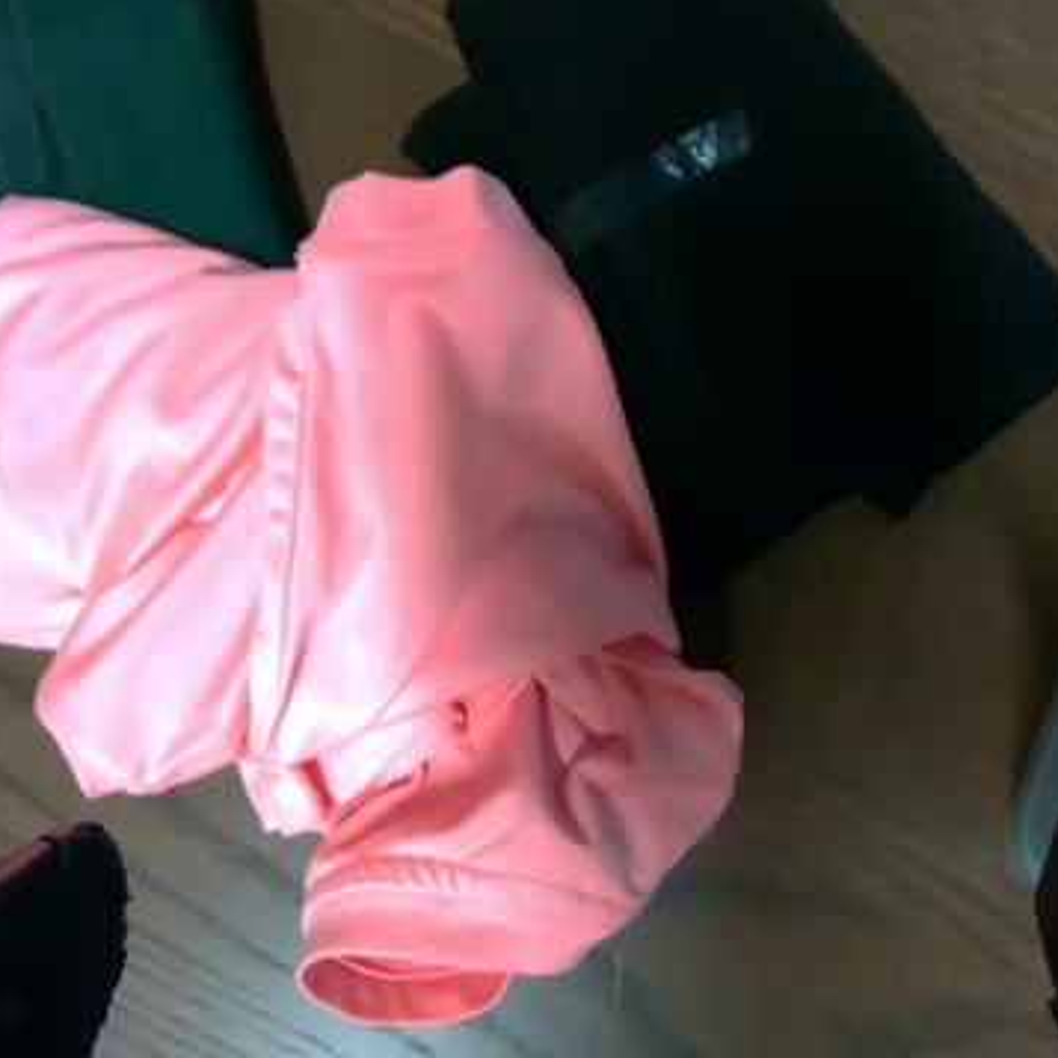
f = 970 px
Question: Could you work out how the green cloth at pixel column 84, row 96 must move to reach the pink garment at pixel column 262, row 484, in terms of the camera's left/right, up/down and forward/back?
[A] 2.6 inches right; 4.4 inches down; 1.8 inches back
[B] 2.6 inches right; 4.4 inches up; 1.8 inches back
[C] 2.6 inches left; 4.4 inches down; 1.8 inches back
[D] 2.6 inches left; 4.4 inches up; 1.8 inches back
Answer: [A]

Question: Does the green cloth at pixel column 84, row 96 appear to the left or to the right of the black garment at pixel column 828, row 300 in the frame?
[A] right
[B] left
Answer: [B]

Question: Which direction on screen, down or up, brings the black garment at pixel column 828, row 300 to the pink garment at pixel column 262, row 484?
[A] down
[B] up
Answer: [A]

